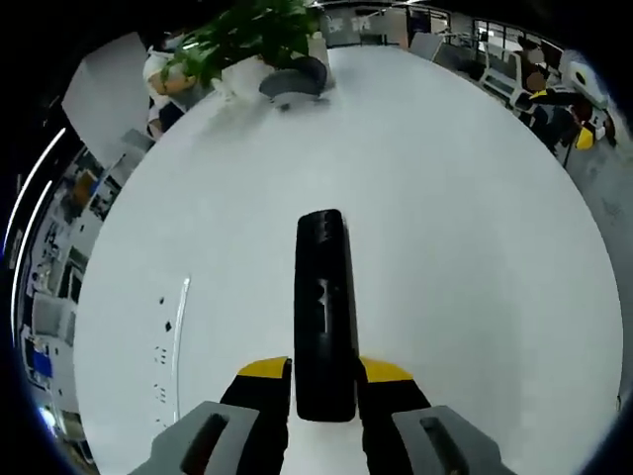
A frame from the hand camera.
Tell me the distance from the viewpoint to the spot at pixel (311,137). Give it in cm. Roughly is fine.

Roughly 25 cm.

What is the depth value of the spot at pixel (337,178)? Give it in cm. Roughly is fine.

Roughly 20 cm.

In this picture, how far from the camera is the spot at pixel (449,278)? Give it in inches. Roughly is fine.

Roughly 5 in.

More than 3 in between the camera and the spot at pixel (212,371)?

Yes.

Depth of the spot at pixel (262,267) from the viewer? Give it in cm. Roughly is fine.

Roughly 17 cm.

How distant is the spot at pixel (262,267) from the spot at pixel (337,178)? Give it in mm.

Roughly 114 mm.

